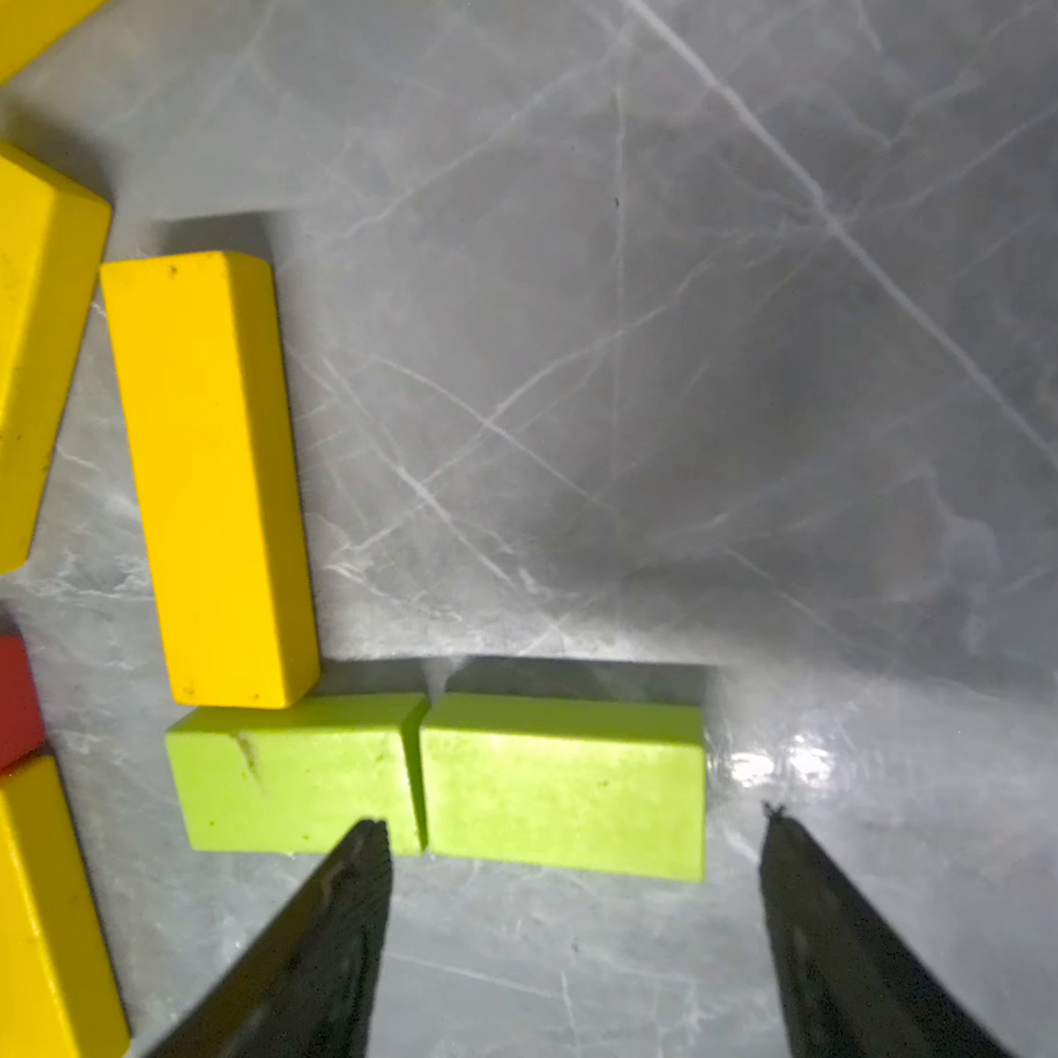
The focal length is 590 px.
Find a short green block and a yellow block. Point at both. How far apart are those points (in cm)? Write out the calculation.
Short green block: at (557, 784), depth: about 12.5 cm
Yellow block: at (192, 310), depth: about 11.9 cm
Difference across the image: about 11.7 cm
Depth difference = 12.5 - 11.9 = 0.6 cm
Straight-line distance = sqrt(difference across the image^2 + depth difference^2) = sqrt(11.7^2 + 0.6^2) = 11.7 cm
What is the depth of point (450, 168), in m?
0.119
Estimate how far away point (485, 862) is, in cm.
14.9
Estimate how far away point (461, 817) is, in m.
0.131
